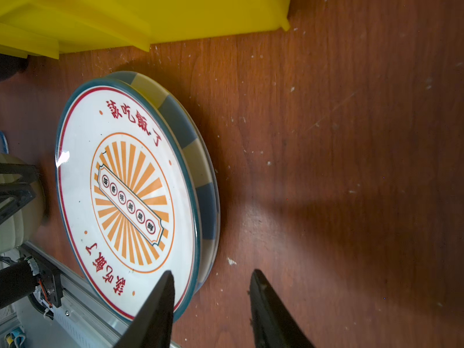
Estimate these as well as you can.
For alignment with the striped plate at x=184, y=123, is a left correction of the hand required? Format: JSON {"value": true}
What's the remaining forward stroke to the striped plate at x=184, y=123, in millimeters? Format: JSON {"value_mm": 66}
